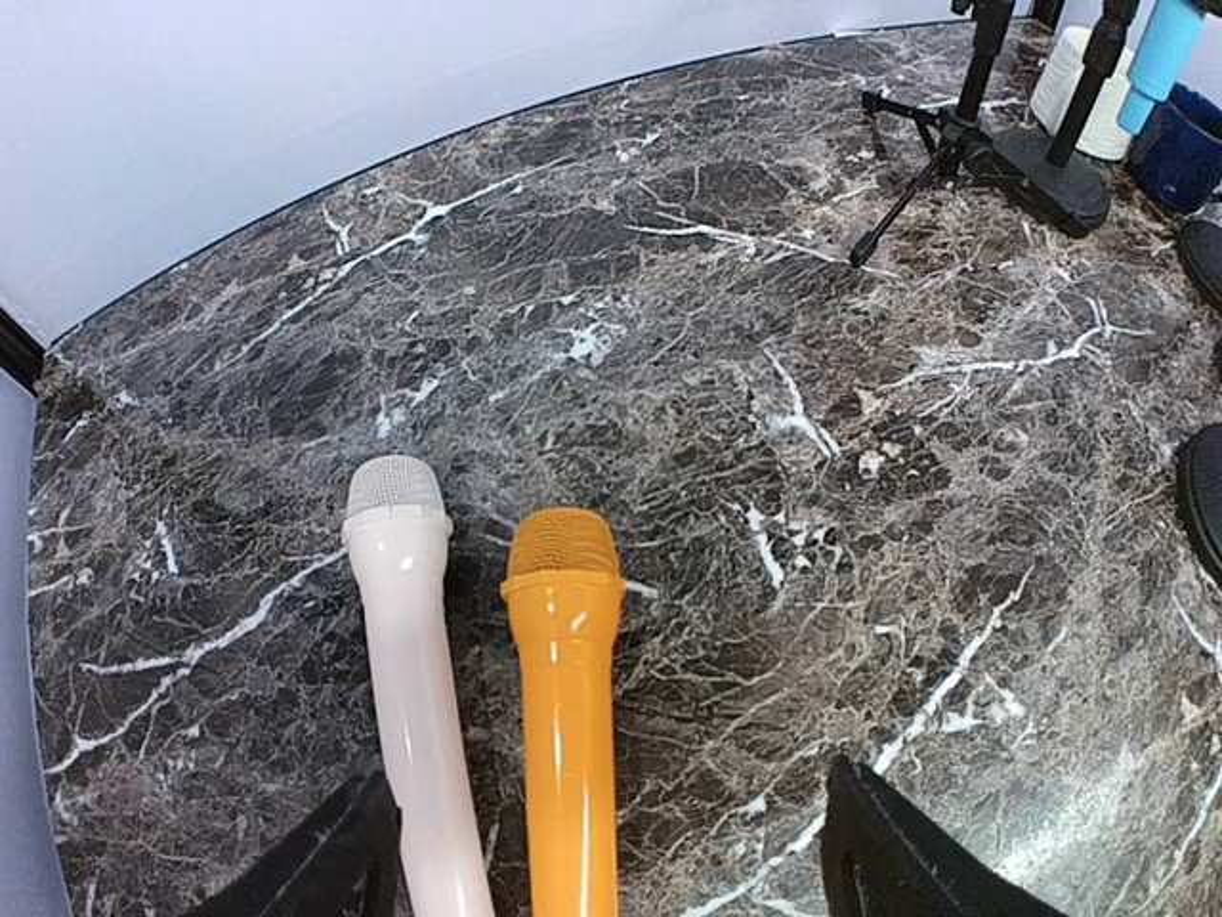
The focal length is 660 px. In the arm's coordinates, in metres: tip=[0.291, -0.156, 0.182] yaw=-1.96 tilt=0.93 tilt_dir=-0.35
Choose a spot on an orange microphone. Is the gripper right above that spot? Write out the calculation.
Orange microphone: pixel (562, 591)
Going straight down, the gripper lands at: (634, 800)
Error right in the picture ≈ -0.024 m
Error up in the picture ≈ 0.076 m
Picture right, in the arm's axes = (cos(yaw), sin(yaw)) = (cos(-1.96), sin(-1.96)) = (-0.379, -0.925)
Picture up, in the arm's axes = (-sin(yaw), cos(yaw)) = (0.925, -0.379)
Move = error right × picture right + error up × picture up = -0.024 × (-0.379, -0.925) + 0.076 × (0.925, -0.379) = (0.079, -0.007) m
New position = tip + move = (0.291, -0.156) + (0.079, -0.007) = (0.370, -0.163) m
Length of the move = √(0.079² + (-0.007)²) = 0.079 m
Lined up (within 0.02 m)? 0.079 ≥ 0.02, so no
